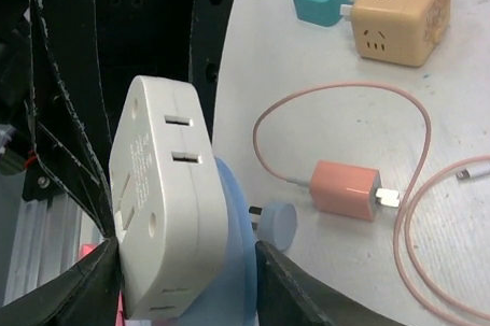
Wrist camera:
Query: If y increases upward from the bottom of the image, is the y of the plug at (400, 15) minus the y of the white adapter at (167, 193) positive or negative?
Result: positive
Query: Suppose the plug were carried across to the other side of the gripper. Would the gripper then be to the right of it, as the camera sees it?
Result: yes
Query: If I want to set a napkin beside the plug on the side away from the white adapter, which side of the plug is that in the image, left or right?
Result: right
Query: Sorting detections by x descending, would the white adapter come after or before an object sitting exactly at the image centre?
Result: after
